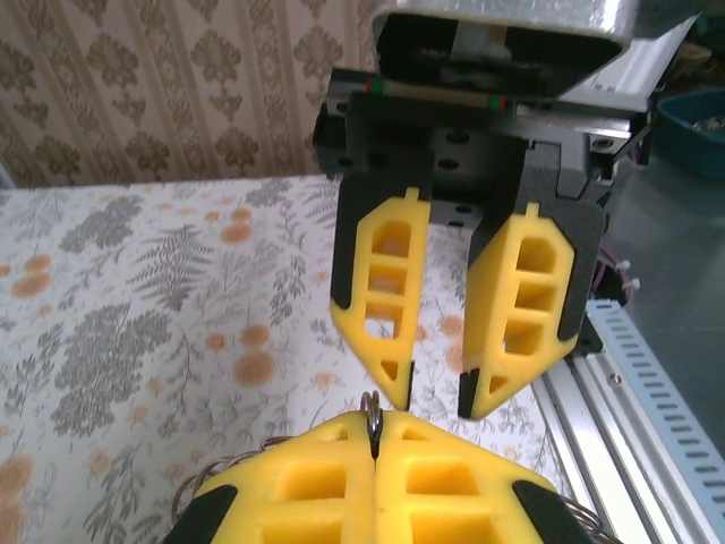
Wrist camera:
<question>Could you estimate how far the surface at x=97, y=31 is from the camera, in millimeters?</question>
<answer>~573 millimeters.</answer>
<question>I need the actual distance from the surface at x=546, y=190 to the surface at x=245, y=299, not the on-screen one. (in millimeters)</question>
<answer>~410 millimeters.</answer>
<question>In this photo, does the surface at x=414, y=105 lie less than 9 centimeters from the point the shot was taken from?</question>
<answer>No.</answer>
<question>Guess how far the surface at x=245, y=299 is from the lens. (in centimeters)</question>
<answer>~48.5 centimeters.</answer>
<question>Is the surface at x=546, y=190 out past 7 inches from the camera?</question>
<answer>No.</answer>
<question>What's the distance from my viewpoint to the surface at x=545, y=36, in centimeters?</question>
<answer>~8.3 centimeters.</answer>
